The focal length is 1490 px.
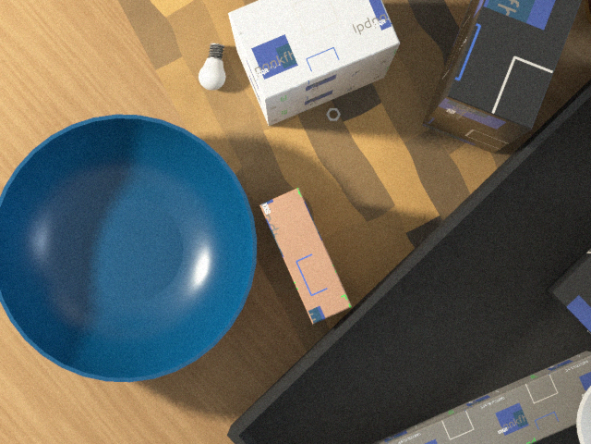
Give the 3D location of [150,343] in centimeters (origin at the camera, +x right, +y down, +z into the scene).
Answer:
(-11.0, 9.2, 112.4)

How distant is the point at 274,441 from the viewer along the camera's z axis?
1.139m

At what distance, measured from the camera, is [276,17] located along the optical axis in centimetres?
98.2

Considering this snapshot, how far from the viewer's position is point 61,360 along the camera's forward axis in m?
1.085

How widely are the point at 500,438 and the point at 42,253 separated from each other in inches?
14.59

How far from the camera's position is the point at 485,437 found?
110.0 cm

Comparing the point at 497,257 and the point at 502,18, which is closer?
the point at 502,18

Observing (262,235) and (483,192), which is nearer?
(483,192)

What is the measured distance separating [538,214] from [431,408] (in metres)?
0.170

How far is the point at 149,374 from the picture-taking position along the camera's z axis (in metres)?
1.084

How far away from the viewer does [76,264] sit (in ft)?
3.744

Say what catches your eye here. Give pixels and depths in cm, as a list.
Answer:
- bulb (213, 68): 113.2 cm

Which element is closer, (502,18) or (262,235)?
(502,18)

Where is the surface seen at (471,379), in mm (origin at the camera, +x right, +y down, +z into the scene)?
(135, 121, 1141)

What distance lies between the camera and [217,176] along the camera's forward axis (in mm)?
1112

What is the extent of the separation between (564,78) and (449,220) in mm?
164

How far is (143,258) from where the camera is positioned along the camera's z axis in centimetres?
114.2

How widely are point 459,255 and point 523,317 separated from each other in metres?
0.068
